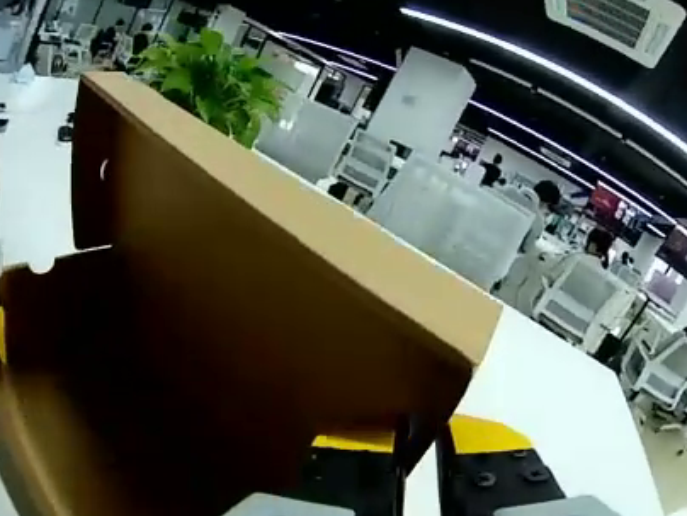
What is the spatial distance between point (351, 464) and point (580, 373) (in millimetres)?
831

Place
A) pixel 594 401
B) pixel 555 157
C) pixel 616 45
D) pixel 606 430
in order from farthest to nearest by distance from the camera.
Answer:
pixel 555 157, pixel 616 45, pixel 594 401, pixel 606 430

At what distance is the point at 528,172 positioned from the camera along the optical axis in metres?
4.394

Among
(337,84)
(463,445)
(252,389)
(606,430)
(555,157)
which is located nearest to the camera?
(463,445)

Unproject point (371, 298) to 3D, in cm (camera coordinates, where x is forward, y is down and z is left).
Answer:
(8.4, 1.0, -0.7)

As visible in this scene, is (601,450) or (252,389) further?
(601,450)

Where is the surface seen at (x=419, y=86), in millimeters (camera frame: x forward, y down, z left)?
(5023, -2675, -1092)

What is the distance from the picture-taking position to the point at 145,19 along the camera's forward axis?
4.254 metres

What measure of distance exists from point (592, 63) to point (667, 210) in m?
3.240

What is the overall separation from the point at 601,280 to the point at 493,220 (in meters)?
1.662

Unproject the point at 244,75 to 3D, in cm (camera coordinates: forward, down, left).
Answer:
(64.7, -36.5, 21.8)

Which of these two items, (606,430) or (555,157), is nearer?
(606,430)

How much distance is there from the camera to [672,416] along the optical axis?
6.577ft

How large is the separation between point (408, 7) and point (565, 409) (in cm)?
428.5

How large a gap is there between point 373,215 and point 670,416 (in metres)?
3.406

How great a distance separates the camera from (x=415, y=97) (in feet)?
16.695

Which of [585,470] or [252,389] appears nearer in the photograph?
[252,389]

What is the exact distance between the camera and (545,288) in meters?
2.310

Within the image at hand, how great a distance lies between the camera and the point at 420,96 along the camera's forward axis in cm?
506.7

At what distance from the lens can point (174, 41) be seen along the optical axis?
589 mm

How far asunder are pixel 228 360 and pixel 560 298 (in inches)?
101.55

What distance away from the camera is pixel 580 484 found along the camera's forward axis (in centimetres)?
33.4

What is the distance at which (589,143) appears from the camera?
404.5cm
